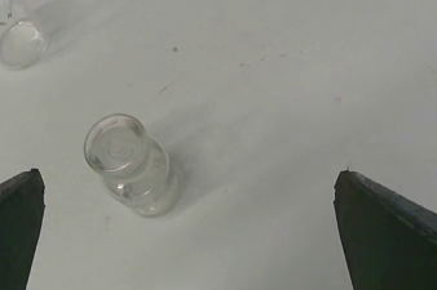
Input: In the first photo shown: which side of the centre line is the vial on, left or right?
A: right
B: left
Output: B
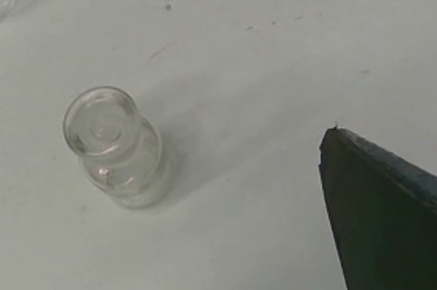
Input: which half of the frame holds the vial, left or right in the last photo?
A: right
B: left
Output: B
